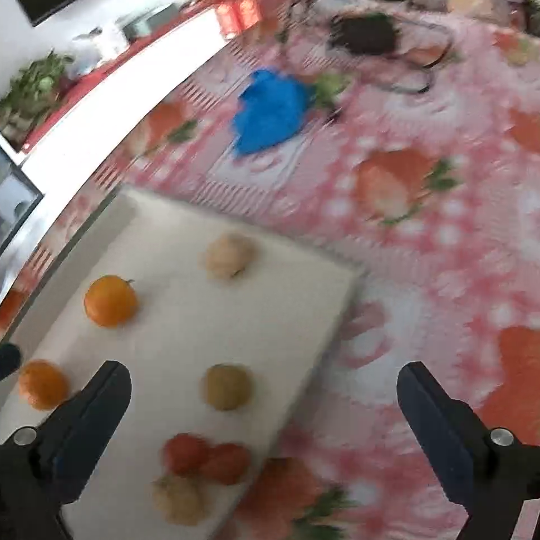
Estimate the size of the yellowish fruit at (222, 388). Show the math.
Physical size ~ 2.9 cm
Opposite edges: (201, 388), (255, 388)
Apparent size = 255 - 201 = 54 px
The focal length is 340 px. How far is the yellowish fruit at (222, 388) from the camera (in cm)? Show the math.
Distance from the camera = focal length * physical size / apparent size = 340 * 2.9 / 54 = 18.3 cm
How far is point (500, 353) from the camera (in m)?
0.156
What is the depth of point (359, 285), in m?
0.203
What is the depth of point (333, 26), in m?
0.346
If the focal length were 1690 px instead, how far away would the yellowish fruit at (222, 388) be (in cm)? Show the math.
Distance from the camera = focal length * physical size / apparent size = 1690 * 2.9 / 54 = 90.8 cm
